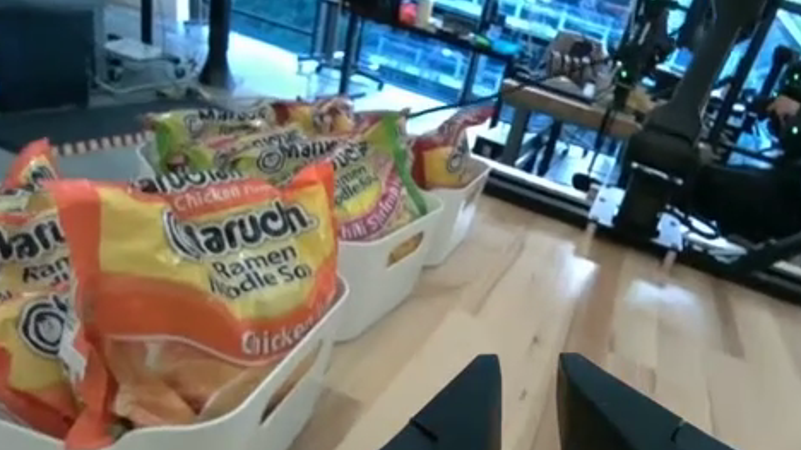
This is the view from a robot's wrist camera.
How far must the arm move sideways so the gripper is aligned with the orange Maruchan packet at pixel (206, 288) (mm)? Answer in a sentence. The TCP must translate sideways to align with the orange Maruchan packet at pixel (206, 288), by 111 mm left.
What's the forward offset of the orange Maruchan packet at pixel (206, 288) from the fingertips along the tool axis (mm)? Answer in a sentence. The gripper's remaining advance to be level with the orange Maruchan packet at pixel (206, 288) is 95 mm.
